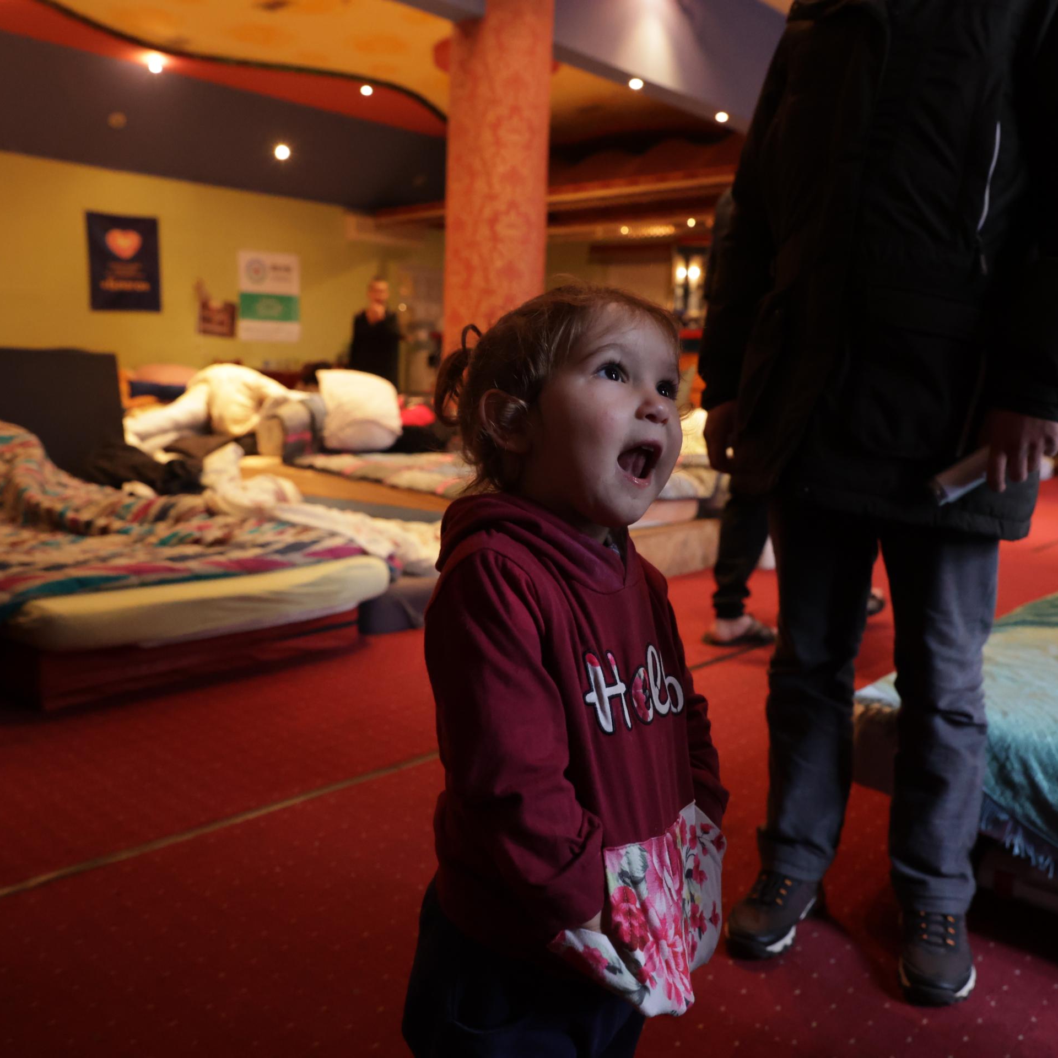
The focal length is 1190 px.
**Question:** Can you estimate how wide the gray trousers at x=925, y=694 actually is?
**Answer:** 1.2 ft

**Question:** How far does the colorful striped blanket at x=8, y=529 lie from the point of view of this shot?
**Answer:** 12.2 ft

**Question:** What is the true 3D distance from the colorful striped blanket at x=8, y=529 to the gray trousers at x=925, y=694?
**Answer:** 9.6 ft

